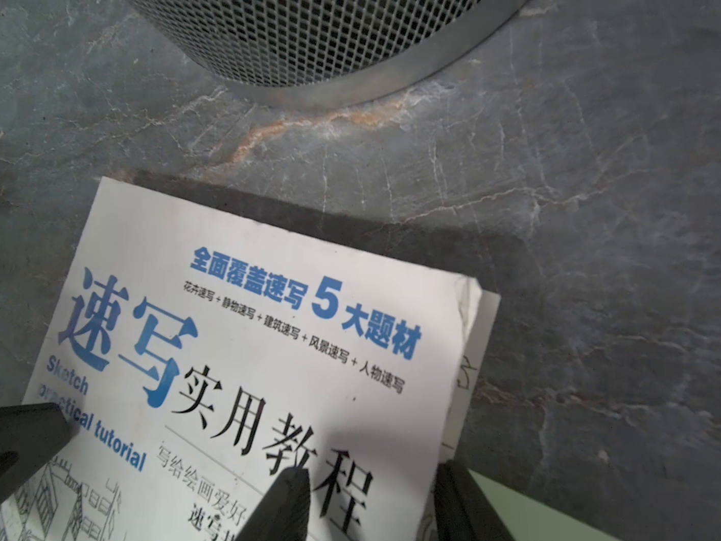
the sticky note near column 552, row 536 observed depth: 103 millimetres
offset from gripper axis to the sticky note near column 552, row 536: Right 54 millimetres, down 18 millimetres
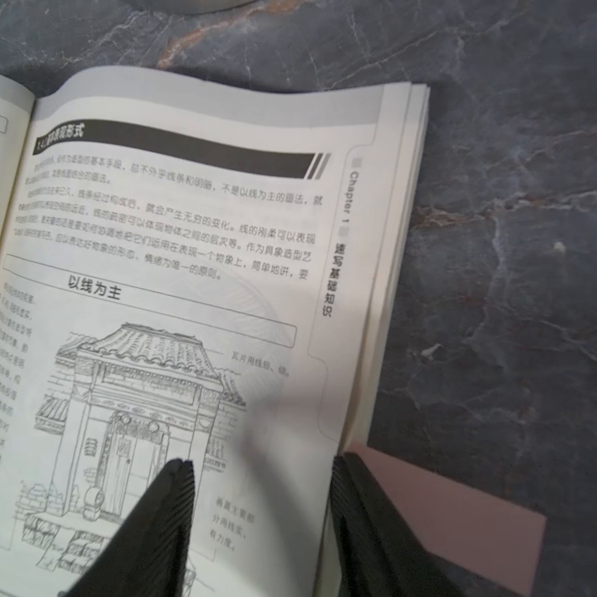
the note near column 449, row 517 observed depth: 104 millimetres
offset from gripper axis to the note near column 449, row 517: Right 57 millimetres, down 16 millimetres
